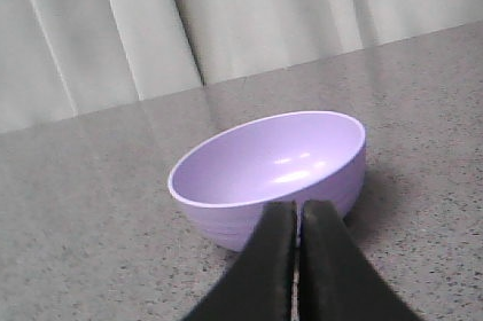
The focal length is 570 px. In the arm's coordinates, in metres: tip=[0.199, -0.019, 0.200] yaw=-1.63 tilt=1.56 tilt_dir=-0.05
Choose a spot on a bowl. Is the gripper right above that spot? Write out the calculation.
Bowl: pixel (270, 173)
Going straight down, the gripper lands: below the picture
Gap right in the picture: about -0.049 m
Gap up in the picture: about 0.279 m
Picture right, in the arm's axes = (cos(yaw), sin(yaw)) = (cos(-1.63), sin(-1.63)) = (-0.059, -0.998)
Picture up, in the arm's axes = (-sin(yaw), cos(yaw)) = (0.998, -0.059)
Move = gap right * picture right + gap up * picture up = -0.049 * (-0.059, -0.998) + 0.279 * (0.998, -0.059) = (0.281, 0.032) m
Goal = tip + move = (0.199, -0.019) + (0.281, 0.032) = (0.480, 0.013) m
Distance to move = sqrt(0.281^2 + 0.032^2) = 0.283 m
Lined up (within 0.02 m)? 0.283 >= 0.02, so no
